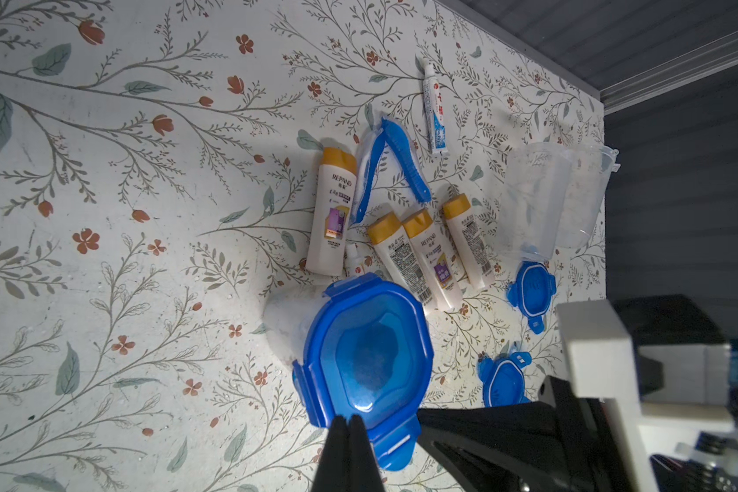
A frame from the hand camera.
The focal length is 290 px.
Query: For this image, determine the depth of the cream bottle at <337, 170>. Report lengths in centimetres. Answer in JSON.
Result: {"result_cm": 29.1}
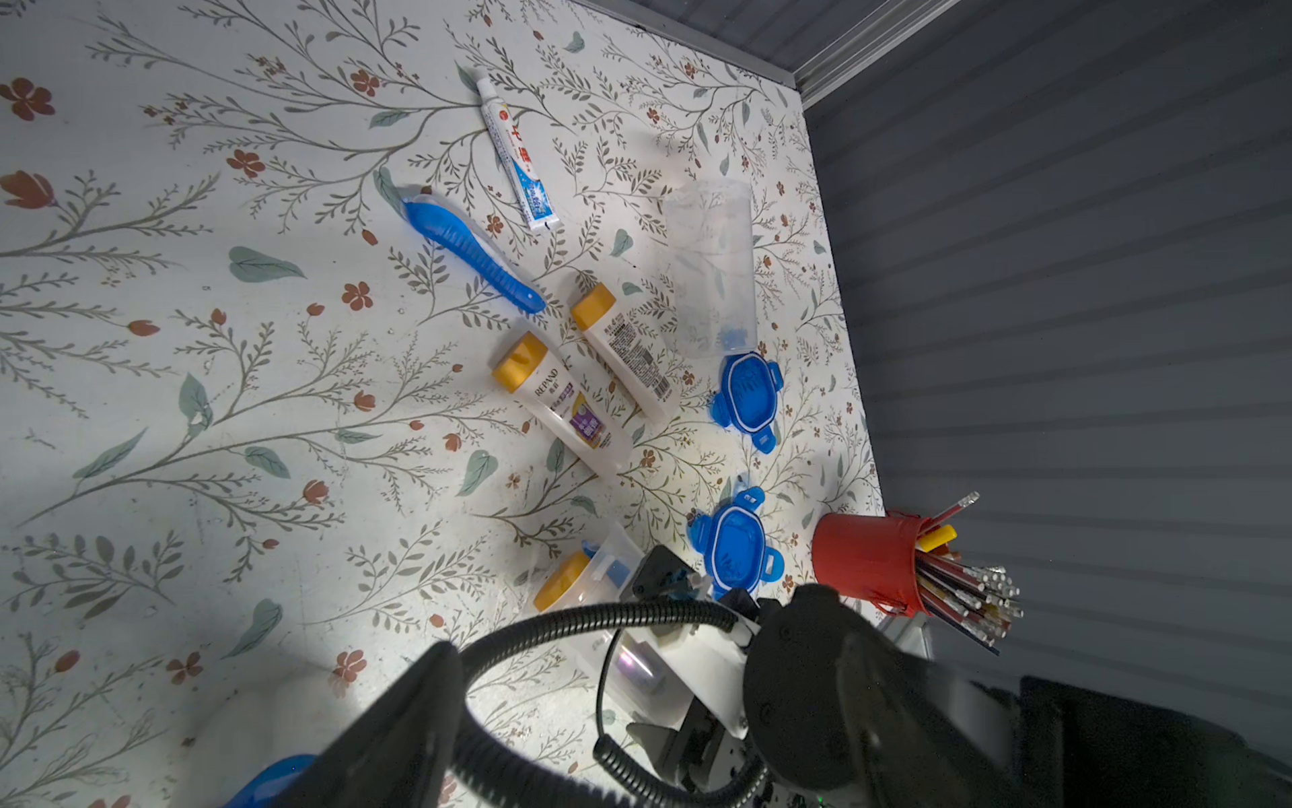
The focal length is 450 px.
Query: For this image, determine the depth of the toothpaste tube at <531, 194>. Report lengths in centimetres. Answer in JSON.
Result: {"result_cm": 34.2}
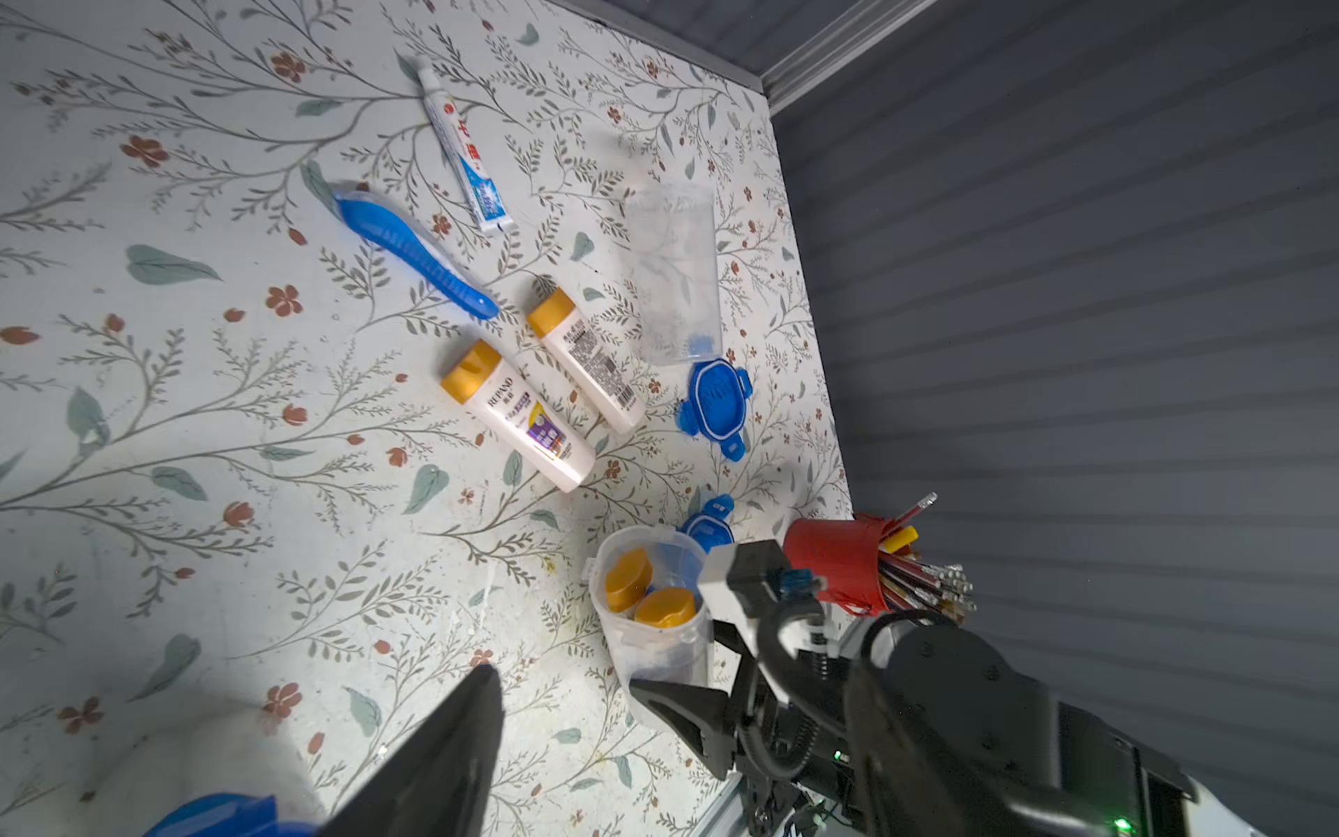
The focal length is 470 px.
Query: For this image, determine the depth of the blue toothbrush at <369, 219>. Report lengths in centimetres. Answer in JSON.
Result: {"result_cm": 28.0}
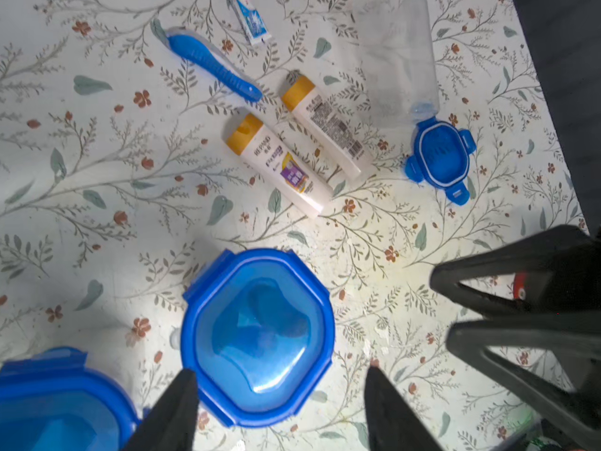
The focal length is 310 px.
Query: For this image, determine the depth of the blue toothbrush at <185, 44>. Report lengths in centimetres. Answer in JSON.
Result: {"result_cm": 30.8}
